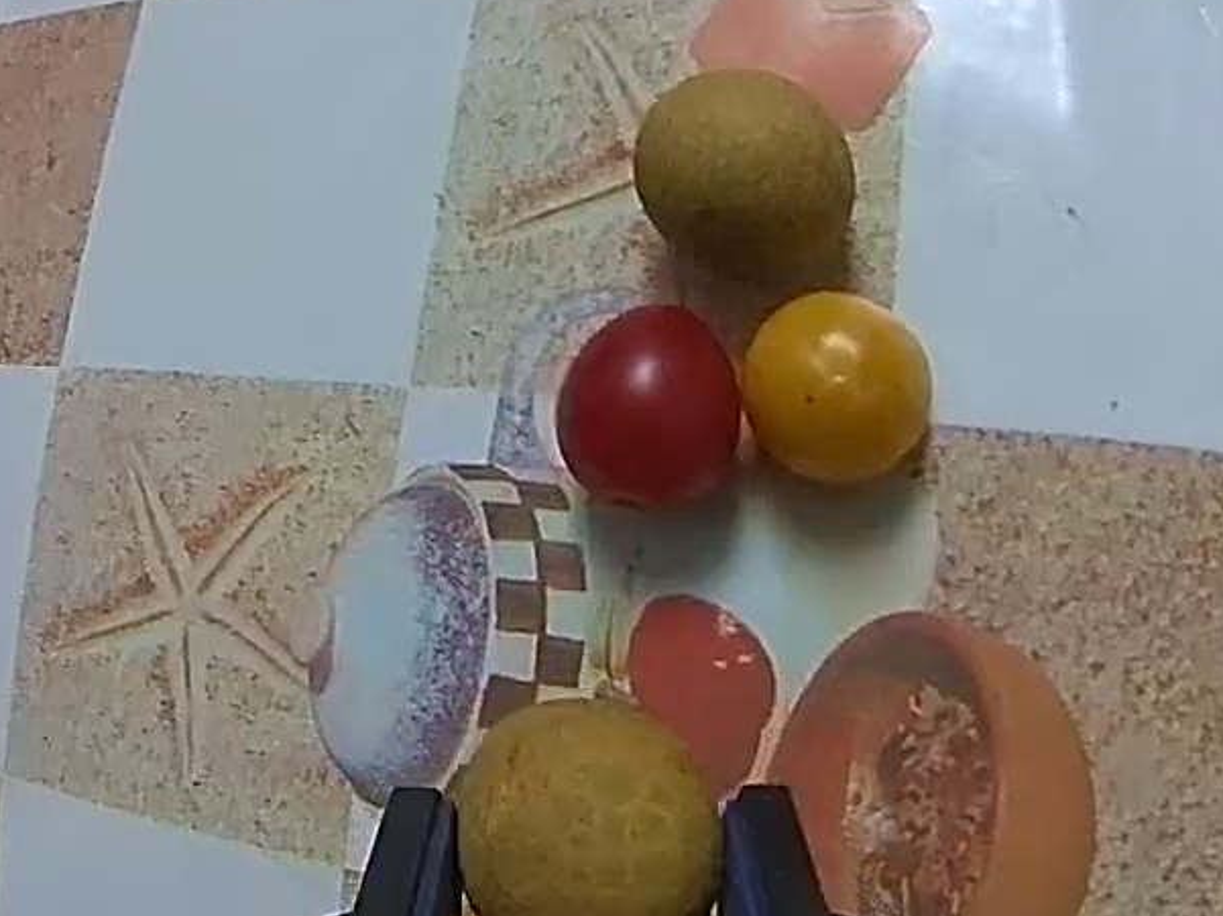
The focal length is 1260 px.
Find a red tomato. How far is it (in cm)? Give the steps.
Location: (650, 410)
Endpoints: (649, 304), (649, 507)
Span in pixels = 507 - 304 = 203 px
True span ≈ 2.3 cm
Distance = focal length · true span / span in pixels = 1260 · 2.3 / 203 = 14.3 cm
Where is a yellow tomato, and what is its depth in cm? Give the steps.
Location: (839, 389)
Endpoints: (836, 292), (836, 487)
Span in pixels = 487 - 292 = 195 px
True span ≈ 2.2 cm
Distance = focal length · true span / span in pixels = 1260 · 2.2 / 195 = 14.2 cm
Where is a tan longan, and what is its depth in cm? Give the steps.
Location: (589, 841)
Endpoints: (461, 849), (716, 826)
Span in pixels = √((716 - 461)² + (849 - 826)²) = 256 px
True span ≈ 2.4 cm
Distance = focal length · true span / span in pixels = 1260 · 2.4 / 256 = 11.8 cm
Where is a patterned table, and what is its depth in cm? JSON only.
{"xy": [1124, 186], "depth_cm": 14.4}
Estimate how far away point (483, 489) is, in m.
0.165
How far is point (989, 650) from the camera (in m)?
0.143
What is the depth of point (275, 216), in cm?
18.0
